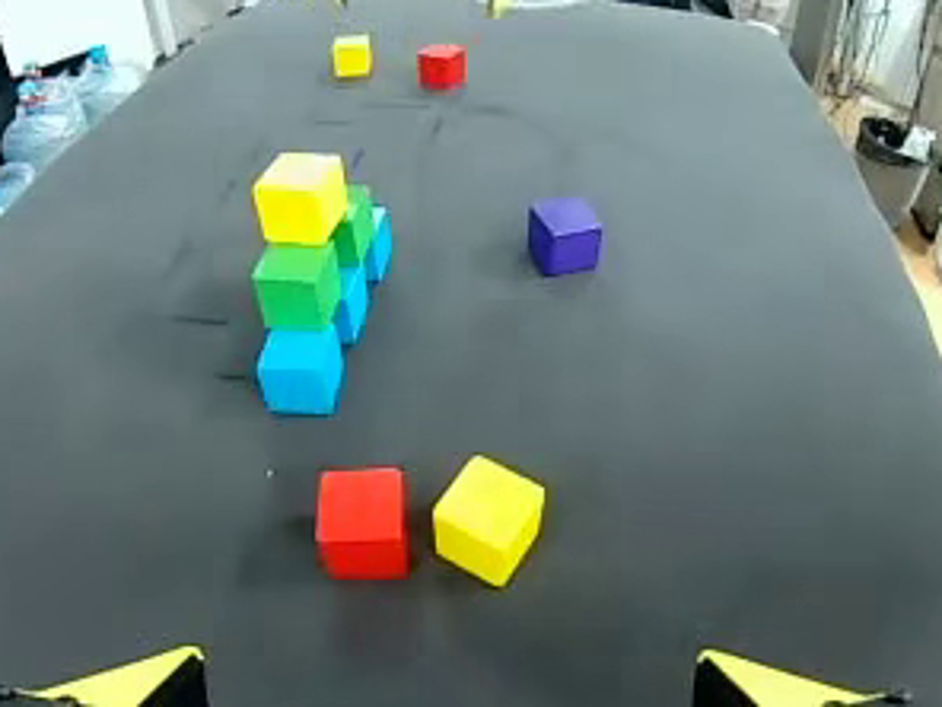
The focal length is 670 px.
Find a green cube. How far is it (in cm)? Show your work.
Position in the image: (294, 275)
Edge pixels: (256, 286), (338, 286)
Size in the image = 338 - 256 = 82 px
Real size: about 3.6 cm
Depth = focal length * real size / size in the image = 670 * 3.6 / 82 = 29.4 cm
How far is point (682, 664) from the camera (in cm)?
22.5
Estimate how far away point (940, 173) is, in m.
1.523
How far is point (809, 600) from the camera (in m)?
0.235
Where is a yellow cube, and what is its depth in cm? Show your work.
Position in the image: (485, 520)
Edge pixels: (461, 565), (512, 473)
Size in the image = sqrt((512 - 461)^2 + (565 - 473)^2) = 105 px
Real size: about 3.9 cm
Depth = focal length * real size / size in the image = 670 * 3.9 / 105 = 24.9 cm
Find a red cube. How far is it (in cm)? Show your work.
Position in the image: (364, 536)
Edge pixels: (362, 472), (362, 578)
Size in the image = 578 - 472 = 106 px
Real size: about 4.0 cm
Depth = focal length * real size / size in the image = 670 * 4.0 / 106 = 25.3 cm
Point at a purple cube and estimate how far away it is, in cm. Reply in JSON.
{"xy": [561, 224], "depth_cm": 34.4}
